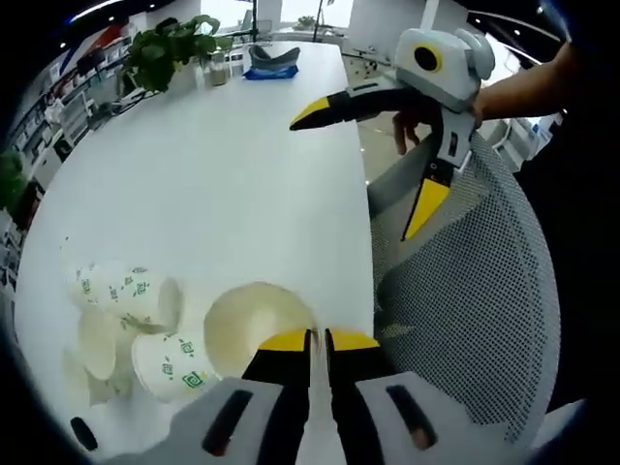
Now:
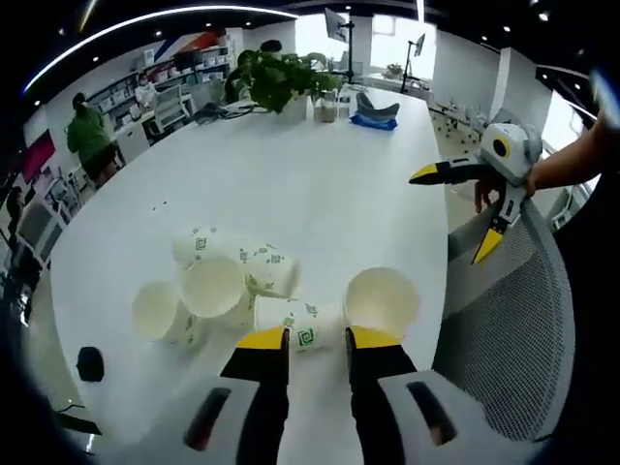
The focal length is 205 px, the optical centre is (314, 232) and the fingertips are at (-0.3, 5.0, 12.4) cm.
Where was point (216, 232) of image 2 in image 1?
[94, 269]
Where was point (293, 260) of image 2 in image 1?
[163, 281]
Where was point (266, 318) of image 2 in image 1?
[146, 368]
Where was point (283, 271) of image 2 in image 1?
[153, 300]
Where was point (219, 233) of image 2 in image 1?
[97, 269]
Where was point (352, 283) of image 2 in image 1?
[210, 313]
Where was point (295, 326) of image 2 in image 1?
[175, 372]
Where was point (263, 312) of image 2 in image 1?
[142, 361]
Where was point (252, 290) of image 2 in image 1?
[139, 326]
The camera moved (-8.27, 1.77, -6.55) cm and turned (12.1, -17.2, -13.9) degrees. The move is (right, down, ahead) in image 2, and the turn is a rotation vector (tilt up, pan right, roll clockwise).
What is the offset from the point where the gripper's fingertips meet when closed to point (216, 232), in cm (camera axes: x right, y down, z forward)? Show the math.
Match in image 1: (94, 269)
Lens distortion: too large to triangulate
Estimated depth ≈ 26.1 cm
Right of the camera ≈ -13.6 cm
Down from the camera ≈ 0.1 cm
From the fingertips = (right, down, depth) - fingertips = (-13.6, 0.1, 26.1) - (-0.3, 5.0, 12.4) = (-13.3, -4.9, 13.7) cm
Would closing now pinch that exact spot? no
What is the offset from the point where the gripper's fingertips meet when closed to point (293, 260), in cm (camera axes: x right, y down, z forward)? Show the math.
Match in image 1: (163, 281)
Lens distortion: too large to triangulate
Estimated depth ≈ 24.5 cm
Right of the camera = (x - centre x) × depth / focal length = (293 - 314) × 24.5 / 205 = -2.5 cm
Down from the camera = (y - centre y) × depth / focal length = (260 - 232) × 24.5 / 205 = 3.3 cm
From the fingertips = (right, down, depth) - fingertips = (-2.5, 3.3, 24.5) - (-0.3, 5.0, 12.4) = (-2.2, -1.7, 12.1) cm
Would closing now pinch that exact spot? no
